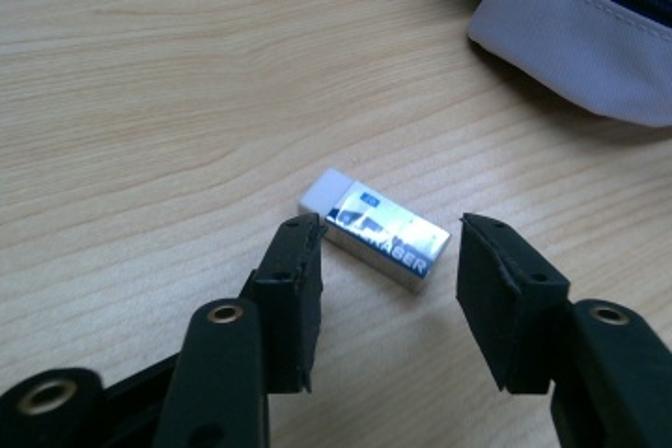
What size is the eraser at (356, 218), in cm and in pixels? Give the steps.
Physical size ≈ 4.2 cm
Edges: (309, 192), (434, 263)
Size in the image = √((434 - 309)² + (263 - 192)²) = 144 px
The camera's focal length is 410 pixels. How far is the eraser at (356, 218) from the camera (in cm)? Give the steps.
Distance from the camera = focal length · physical size / size in the image = 410 · 4.2 / 144 = 12.0 cm
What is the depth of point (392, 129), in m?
0.152
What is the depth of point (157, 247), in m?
0.119
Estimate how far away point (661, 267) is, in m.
0.131
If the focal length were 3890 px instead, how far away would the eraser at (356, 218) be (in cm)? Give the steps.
Distance from the camera = focal length · physical size / size in the image = 3890 · 4.2 / 144 = 113.5 cm
